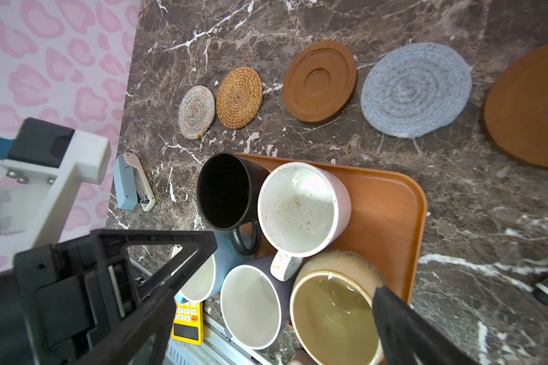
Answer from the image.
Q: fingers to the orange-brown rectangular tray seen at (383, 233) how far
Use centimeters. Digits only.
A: 20.7
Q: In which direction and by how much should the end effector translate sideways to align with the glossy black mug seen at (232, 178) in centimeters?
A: left 6.1
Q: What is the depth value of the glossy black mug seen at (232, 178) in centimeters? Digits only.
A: 30.9
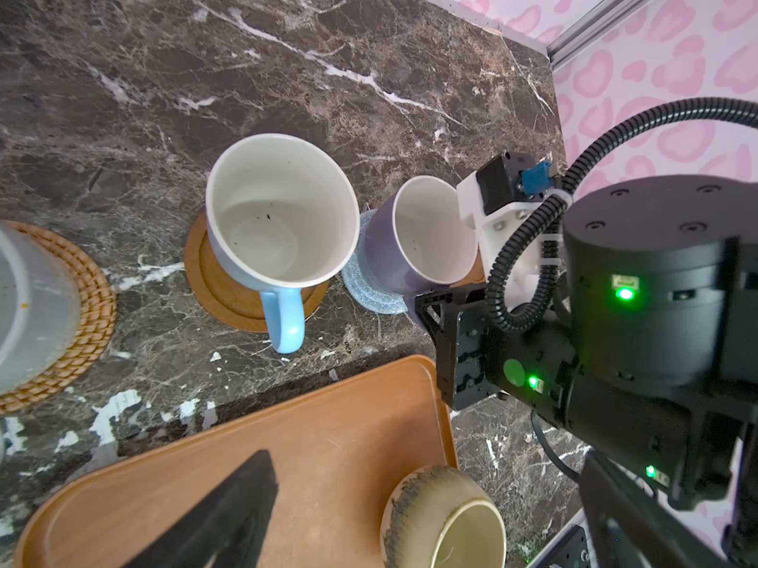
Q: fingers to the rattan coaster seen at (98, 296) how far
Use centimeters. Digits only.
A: 24.8
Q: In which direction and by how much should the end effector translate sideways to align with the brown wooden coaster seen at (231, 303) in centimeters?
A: left 15.1
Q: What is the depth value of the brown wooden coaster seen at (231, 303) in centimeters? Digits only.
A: 25.0
